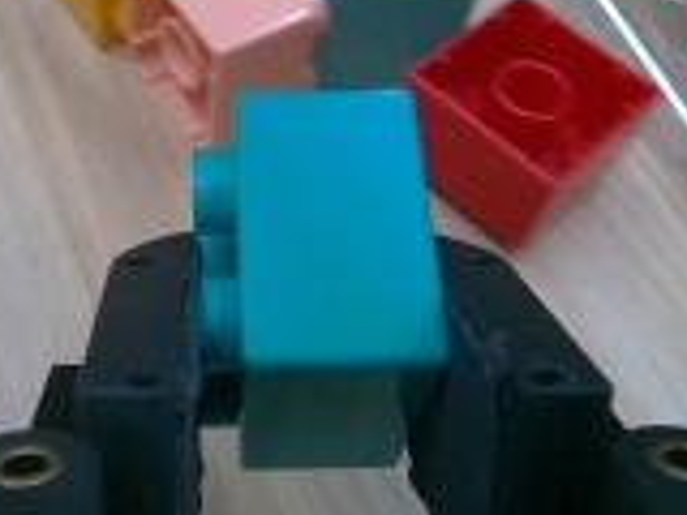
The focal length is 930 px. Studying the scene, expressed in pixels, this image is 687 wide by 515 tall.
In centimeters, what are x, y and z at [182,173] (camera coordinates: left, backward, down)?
(3.0, -16.9, -1.5)

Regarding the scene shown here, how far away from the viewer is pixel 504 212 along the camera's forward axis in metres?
0.164

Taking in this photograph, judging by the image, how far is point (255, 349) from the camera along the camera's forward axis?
0.088m

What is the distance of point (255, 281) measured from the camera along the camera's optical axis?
9.1cm

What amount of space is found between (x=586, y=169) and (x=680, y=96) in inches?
2.04

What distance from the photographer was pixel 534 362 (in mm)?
80

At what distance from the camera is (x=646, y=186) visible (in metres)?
0.184

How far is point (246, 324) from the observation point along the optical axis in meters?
0.089

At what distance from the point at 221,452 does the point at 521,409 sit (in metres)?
0.077

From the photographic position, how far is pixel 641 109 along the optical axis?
161 mm

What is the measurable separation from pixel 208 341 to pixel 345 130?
28mm

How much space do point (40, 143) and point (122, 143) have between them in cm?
1.5

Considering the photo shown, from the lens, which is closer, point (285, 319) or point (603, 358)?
point (285, 319)

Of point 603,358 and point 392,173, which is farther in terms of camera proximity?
point 603,358

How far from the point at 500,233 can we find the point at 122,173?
2.68 inches

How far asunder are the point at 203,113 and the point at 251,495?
0.067 metres

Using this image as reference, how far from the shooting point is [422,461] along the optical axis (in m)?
0.096

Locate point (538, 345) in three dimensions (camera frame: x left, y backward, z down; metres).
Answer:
(-0.016, -0.083, 0.008)

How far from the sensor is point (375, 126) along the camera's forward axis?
10.3 centimetres

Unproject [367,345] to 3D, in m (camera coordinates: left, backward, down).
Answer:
(-0.002, -0.090, 0.008)
